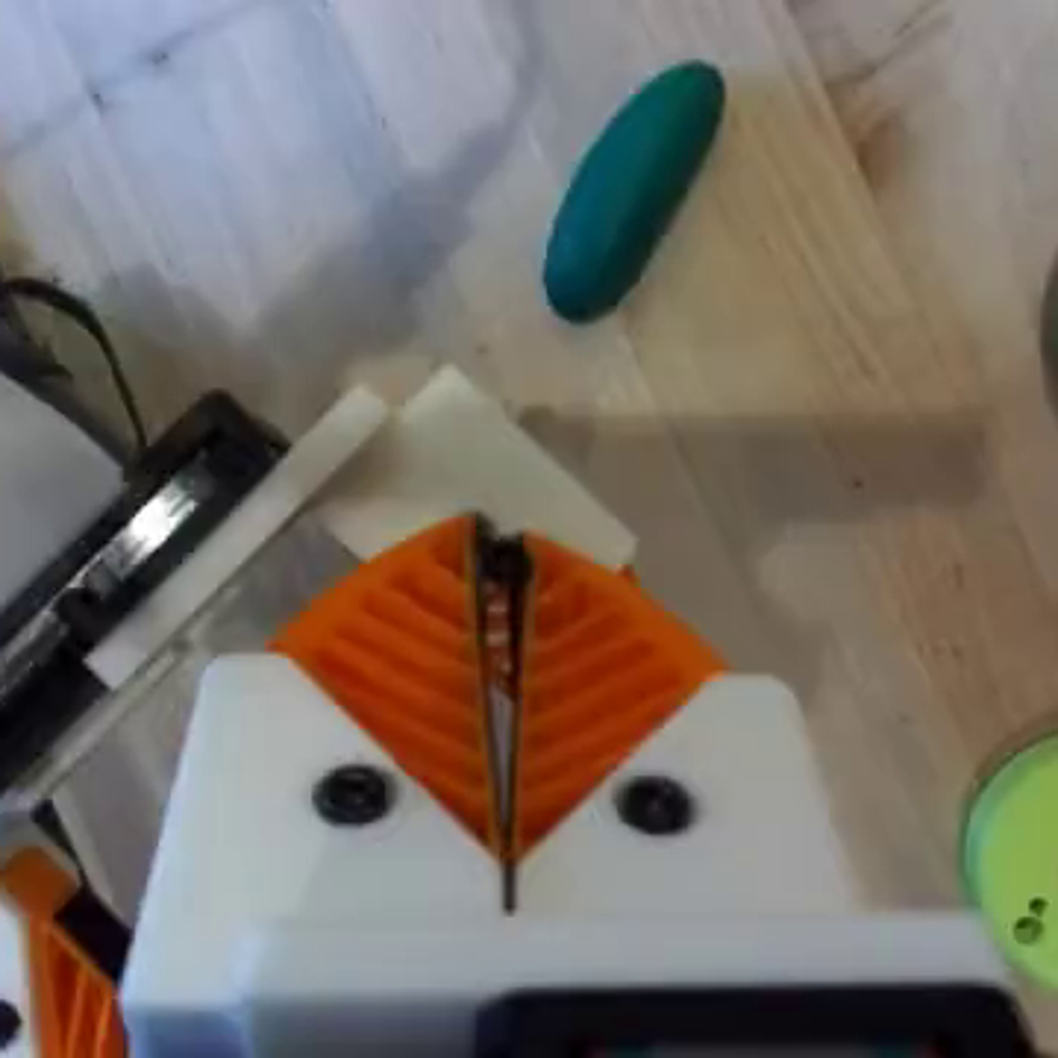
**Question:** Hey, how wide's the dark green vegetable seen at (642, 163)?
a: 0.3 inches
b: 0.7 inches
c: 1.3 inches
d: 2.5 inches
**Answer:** c

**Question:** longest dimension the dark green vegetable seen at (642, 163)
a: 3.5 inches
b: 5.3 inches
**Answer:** a

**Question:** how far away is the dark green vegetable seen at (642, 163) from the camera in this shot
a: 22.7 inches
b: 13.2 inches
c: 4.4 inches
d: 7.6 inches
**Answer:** b

